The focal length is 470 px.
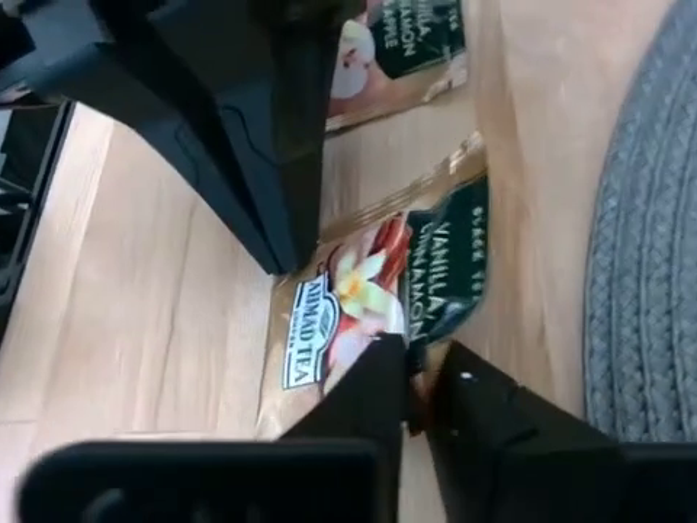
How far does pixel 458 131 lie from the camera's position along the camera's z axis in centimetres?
13.4

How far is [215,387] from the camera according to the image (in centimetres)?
14.7

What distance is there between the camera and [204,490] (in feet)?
0.119

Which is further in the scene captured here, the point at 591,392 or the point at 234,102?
the point at 234,102

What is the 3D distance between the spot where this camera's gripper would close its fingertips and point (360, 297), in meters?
0.021

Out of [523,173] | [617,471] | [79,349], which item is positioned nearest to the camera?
[617,471]

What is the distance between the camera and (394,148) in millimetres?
143

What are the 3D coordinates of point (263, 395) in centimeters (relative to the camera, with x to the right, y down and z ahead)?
(-2.4, 3.8, 13.5)

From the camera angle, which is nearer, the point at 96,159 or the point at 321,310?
the point at 321,310

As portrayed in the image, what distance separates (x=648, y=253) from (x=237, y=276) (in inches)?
4.66

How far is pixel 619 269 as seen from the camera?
0.099m

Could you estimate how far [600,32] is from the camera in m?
0.122

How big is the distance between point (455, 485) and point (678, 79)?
0.104 meters

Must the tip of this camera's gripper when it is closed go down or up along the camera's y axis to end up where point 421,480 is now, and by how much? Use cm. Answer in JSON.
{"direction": "down", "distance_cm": 3.0}

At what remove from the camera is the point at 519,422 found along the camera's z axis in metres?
0.063

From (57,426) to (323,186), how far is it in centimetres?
13.6

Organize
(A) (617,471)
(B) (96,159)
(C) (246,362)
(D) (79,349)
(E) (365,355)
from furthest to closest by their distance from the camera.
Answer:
(B) (96,159), (D) (79,349), (C) (246,362), (E) (365,355), (A) (617,471)

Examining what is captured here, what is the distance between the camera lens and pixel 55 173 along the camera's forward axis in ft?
0.840

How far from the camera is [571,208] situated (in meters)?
0.110

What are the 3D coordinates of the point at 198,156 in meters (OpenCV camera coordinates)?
(-0.042, -0.029, 0.132)

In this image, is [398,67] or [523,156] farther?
[398,67]

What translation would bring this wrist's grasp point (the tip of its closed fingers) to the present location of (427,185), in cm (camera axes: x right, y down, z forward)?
(0.8, -4.1, 2.1)

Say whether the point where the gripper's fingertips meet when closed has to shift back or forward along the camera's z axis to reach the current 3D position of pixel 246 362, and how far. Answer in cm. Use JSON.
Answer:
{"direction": "forward", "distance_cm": 3.5}

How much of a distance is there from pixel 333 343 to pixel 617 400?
6.7 centimetres

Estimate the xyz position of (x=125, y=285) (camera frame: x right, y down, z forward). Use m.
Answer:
(-0.088, 0.010, 0.189)

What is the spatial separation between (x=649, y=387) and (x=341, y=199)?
0.095 m

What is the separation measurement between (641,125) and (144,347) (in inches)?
6.57
